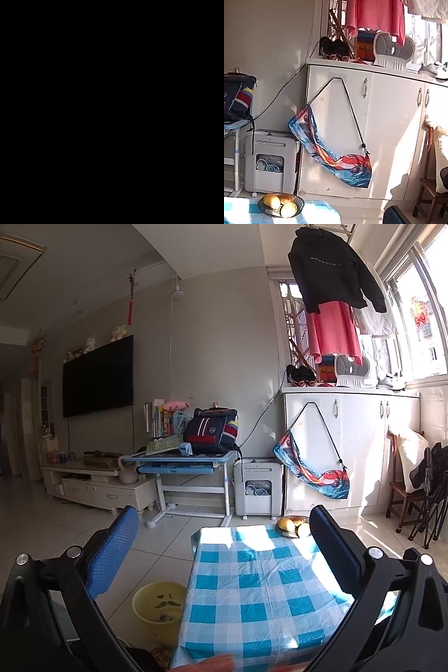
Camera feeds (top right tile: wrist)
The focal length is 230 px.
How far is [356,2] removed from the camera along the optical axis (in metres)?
1.382

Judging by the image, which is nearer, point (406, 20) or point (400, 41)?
point (400, 41)

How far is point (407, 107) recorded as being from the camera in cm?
150.3

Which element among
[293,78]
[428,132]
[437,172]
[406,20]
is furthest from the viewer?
[406,20]

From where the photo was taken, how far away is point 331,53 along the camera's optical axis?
1.666m

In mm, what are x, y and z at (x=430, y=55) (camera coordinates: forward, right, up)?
(1944, 879, 532)

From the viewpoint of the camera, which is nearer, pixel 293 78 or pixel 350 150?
pixel 350 150

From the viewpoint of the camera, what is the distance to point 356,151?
4.881 ft

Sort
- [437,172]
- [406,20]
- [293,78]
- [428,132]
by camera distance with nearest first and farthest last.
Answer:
1. [437,172]
2. [428,132]
3. [293,78]
4. [406,20]

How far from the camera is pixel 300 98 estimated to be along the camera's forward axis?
1.671 metres

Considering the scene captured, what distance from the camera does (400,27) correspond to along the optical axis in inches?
56.02

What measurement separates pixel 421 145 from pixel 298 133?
0.857m

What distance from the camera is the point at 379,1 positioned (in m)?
1.410

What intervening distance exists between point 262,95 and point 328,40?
656 millimetres

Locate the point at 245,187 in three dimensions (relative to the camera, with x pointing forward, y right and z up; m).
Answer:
(1.450, -0.625, -0.524)

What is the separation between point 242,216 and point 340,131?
3.140 ft

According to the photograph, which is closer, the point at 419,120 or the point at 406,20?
the point at 419,120

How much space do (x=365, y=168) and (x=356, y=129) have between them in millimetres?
256

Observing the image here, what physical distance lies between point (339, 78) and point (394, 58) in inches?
23.11

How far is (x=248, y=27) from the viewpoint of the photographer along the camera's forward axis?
61.93 inches

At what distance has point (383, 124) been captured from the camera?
149.6 centimetres

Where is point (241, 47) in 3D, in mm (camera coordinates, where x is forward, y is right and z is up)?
(1584, -687, 504)

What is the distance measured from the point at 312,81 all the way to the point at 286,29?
507 millimetres
